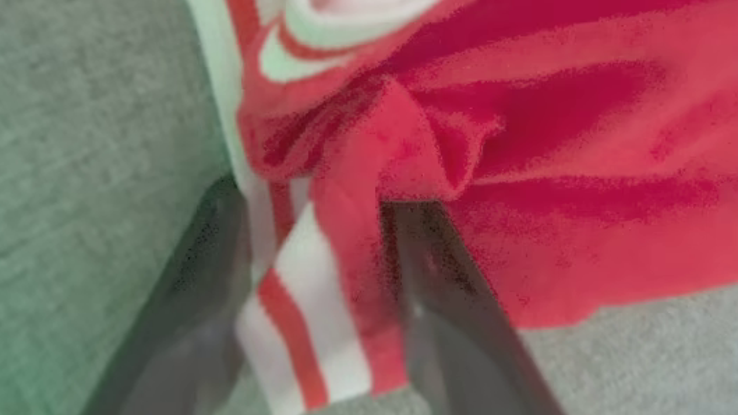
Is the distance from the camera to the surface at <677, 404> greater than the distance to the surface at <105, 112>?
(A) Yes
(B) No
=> A
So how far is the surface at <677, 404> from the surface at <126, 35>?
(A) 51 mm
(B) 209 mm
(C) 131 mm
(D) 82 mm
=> C
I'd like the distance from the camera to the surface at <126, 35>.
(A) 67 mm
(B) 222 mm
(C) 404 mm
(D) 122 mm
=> A
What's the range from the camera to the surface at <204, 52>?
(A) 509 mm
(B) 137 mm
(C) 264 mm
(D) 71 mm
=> D
